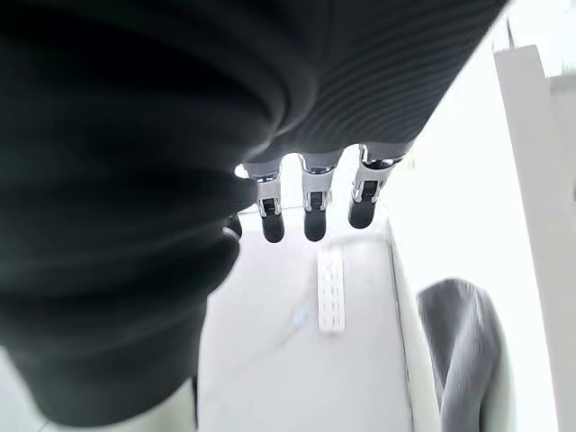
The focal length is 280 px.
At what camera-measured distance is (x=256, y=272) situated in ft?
2.628

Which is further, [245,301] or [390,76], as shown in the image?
[245,301]

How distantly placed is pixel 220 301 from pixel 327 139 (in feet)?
2.579

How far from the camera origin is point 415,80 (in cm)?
7.1

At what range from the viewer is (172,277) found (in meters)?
0.067

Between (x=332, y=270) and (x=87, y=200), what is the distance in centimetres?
72.0

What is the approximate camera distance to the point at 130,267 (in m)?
0.061

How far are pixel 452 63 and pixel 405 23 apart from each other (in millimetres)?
18

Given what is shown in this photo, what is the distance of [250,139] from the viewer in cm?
7.0

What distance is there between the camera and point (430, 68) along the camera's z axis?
6.9cm

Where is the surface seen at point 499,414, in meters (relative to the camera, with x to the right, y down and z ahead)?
(0.221, 0.182, 0.279)

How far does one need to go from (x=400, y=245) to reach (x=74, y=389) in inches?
27.83

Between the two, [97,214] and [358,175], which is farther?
[358,175]

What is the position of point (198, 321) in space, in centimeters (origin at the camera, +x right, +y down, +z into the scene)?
(-2.1, 2.5, 7.7)

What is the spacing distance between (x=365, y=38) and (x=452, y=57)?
23 mm

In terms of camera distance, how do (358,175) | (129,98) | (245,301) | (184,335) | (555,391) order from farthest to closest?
(245,301)
(555,391)
(358,175)
(184,335)
(129,98)

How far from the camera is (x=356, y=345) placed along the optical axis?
0.737 m

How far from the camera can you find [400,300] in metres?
0.719

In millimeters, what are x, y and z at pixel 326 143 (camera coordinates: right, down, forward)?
(17, -29, 94)

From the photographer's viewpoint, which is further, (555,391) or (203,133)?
(555,391)

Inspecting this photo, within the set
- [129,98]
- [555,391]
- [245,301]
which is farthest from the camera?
[245,301]

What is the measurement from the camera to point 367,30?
6.1 cm

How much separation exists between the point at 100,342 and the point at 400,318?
0.772 metres
